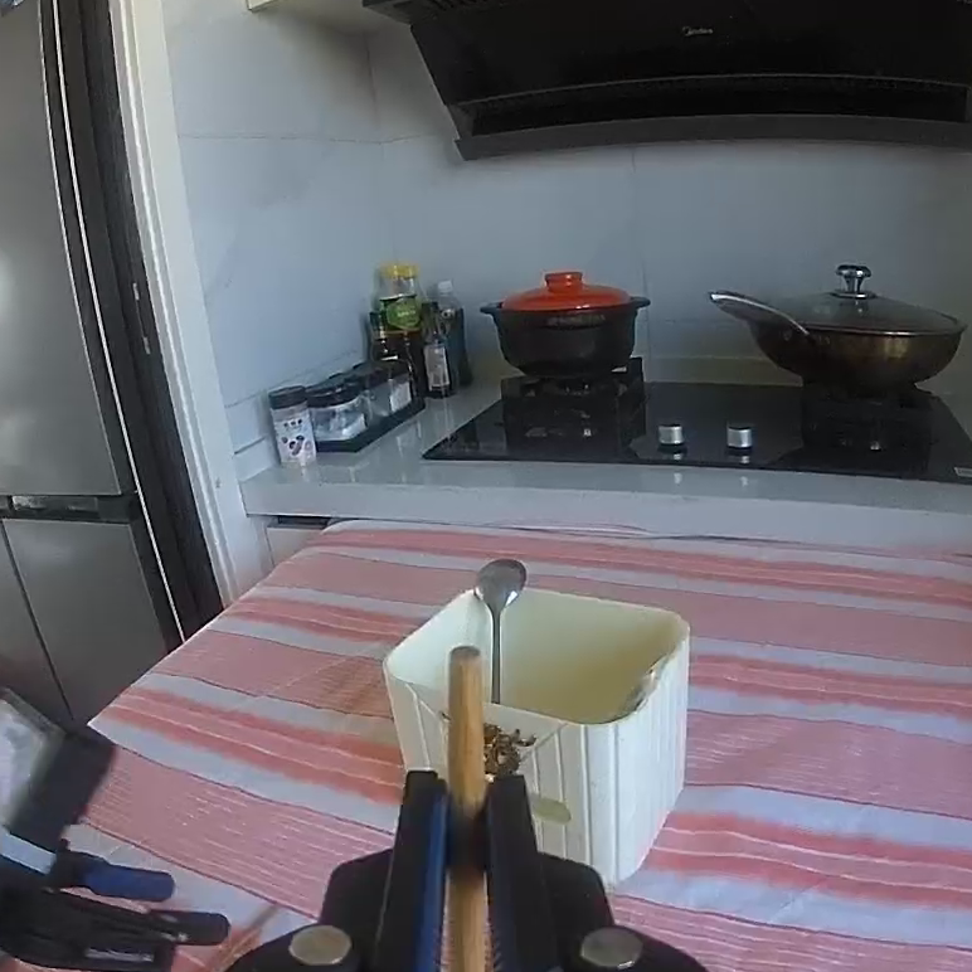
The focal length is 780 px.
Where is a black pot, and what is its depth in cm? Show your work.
Position in the image: (547, 339)
Endpoints: (496, 325), (635, 325)
Apparent size = 635 - 496 = 139 px
Real size ≈ 20.1 cm
Depth = focal length · real size / apparent size = 780 · 20.1 / 139 = 112.8 cm
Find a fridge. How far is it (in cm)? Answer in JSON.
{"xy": [15, 401], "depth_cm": 112.1}
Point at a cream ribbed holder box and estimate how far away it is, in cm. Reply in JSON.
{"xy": [596, 680], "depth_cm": 49.8}
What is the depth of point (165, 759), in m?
0.590
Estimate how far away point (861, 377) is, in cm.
85.5
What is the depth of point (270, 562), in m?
1.125
